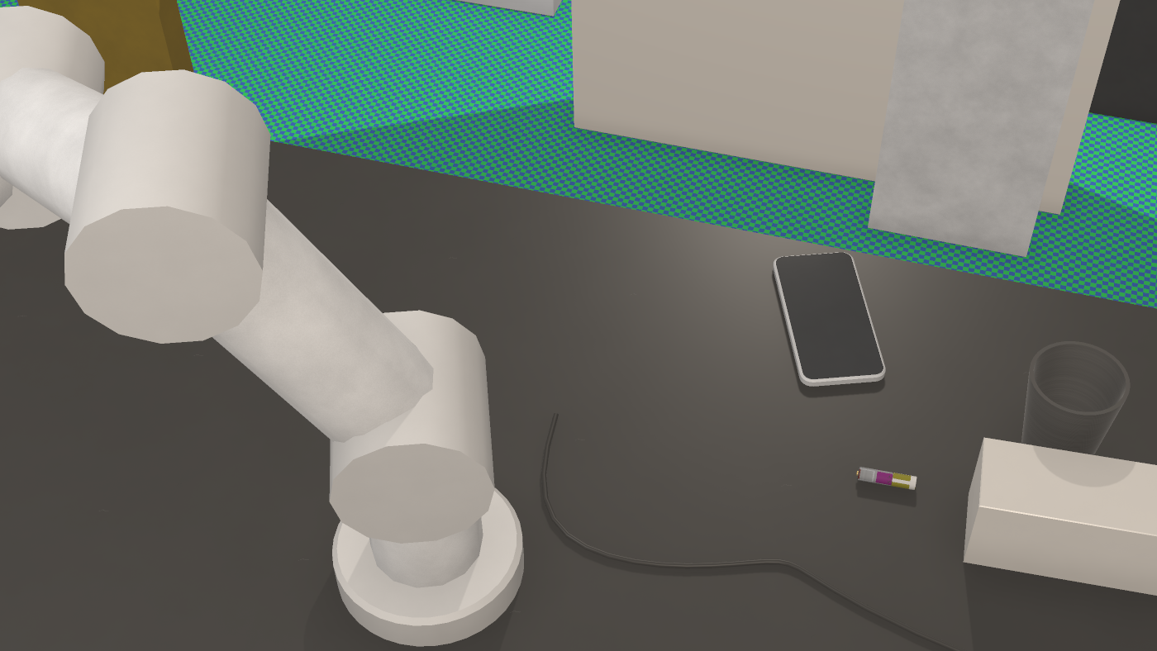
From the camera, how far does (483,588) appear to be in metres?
1.129

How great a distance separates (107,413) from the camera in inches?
50.81

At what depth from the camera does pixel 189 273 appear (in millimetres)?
863

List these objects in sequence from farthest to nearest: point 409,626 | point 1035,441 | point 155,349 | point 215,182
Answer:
point 155,349, point 1035,441, point 409,626, point 215,182

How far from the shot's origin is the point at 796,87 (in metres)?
2.634

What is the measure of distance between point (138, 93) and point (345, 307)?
0.566ft

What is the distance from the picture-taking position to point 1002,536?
3.764 feet

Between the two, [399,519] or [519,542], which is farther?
[519,542]

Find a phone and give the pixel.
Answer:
(828,320)

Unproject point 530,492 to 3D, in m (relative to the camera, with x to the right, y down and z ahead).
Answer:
(-0.037, 0.129, 1.230)

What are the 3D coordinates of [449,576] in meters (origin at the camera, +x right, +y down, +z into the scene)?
(-0.091, 0.177, 1.130)

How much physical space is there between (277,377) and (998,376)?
2.054 feet

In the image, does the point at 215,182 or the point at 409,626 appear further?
the point at 409,626

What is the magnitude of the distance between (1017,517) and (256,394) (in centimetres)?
60.3

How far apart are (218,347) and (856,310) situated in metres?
0.536

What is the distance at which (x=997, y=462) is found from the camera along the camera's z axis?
1.154m

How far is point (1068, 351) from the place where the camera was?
1202mm

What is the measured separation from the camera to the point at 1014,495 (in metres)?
1.134
